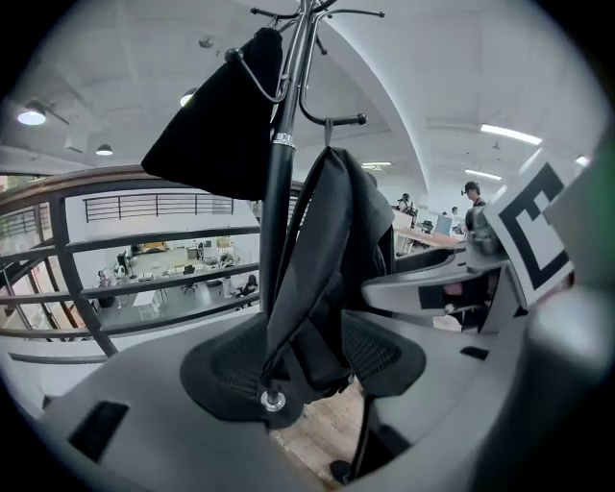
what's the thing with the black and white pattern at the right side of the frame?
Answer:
a square fiducial-style marker
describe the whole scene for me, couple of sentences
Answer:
A wide fisheye view of an open indoor workspace with white walls and ceiling lights, seen from a gripper whose grey parts fill the bottom and right edges. A dark stand with hooks is in the middle with black items hanging on it. Behind it, a railing on the left overlooks a lower area with desks and chairs, and people are in the background on the right.
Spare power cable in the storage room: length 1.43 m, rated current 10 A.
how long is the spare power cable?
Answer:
1.43 m
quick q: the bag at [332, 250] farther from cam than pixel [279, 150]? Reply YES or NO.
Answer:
NO
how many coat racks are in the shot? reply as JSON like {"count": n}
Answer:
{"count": 1}
